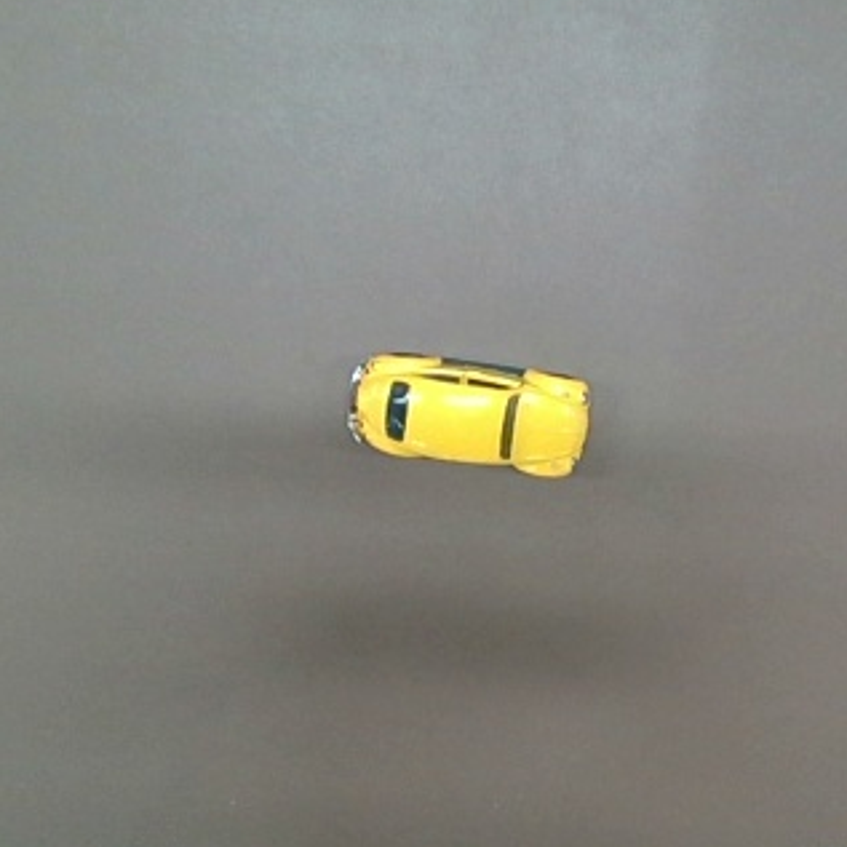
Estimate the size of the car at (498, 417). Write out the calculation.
Actual span ≈ 10.7 cm
Edges: (352, 397), (587, 430)
Span in pixels = sqrt((587 - 352)^2 + (430 - 397)^2) = 237 px
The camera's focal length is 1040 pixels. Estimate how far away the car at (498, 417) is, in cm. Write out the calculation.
Depth = focal length * actual span / span in pixels = 1040 * 10.7 / 237 = 47.0 cm
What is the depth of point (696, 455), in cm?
50.6
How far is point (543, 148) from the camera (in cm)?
46.9
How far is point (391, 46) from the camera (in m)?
0.454
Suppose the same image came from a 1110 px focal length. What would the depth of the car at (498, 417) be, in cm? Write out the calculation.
Depth = focal length * actual span / span in pixels = 1110 * 10.7 / 237 = 50.1 cm
